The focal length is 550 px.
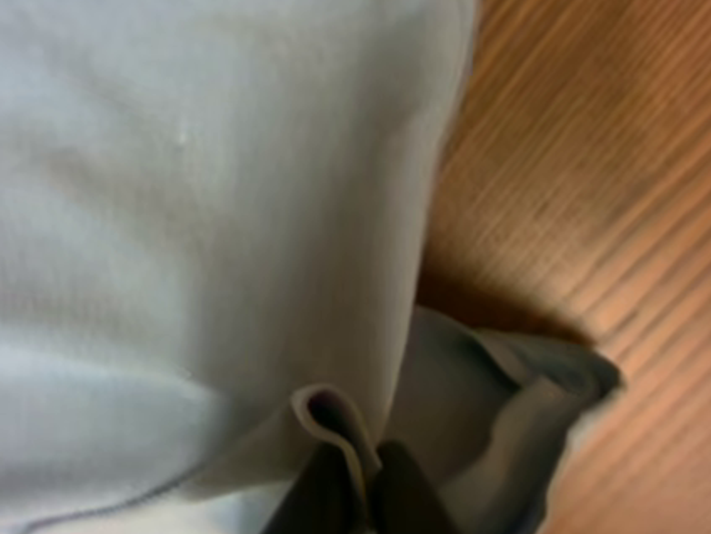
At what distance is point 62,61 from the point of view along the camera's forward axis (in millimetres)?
155

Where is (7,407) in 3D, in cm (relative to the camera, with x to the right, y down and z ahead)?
(-12.6, 5.1, 19.7)

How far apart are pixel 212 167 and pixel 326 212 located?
37mm

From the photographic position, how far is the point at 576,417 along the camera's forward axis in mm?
186

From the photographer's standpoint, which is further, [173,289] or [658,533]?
[658,533]

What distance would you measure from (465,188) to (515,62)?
0.038 m

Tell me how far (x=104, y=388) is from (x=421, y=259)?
0.406 feet

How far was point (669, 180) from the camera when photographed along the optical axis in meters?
0.164

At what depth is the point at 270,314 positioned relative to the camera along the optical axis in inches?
7.28

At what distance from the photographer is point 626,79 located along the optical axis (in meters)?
0.154

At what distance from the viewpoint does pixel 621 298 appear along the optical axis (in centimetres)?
17.8

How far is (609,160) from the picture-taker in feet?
0.532

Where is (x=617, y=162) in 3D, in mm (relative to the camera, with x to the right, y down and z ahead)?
(79, -32, 162)

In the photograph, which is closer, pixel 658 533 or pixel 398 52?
pixel 398 52

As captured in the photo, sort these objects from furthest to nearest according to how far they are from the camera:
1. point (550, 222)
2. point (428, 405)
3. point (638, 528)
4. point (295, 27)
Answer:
1. point (638, 528)
2. point (428, 405)
3. point (550, 222)
4. point (295, 27)

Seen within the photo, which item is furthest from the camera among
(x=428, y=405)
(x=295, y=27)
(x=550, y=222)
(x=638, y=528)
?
(x=638, y=528)

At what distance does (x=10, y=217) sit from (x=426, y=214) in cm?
13.4

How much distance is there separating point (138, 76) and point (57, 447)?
139 mm

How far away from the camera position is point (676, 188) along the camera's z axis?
0.541ft

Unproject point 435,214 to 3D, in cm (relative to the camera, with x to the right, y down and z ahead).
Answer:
(2.5, -1.6, 16.9)

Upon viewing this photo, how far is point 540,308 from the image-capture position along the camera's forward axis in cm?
17.9

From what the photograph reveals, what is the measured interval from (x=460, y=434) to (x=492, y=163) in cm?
9.5
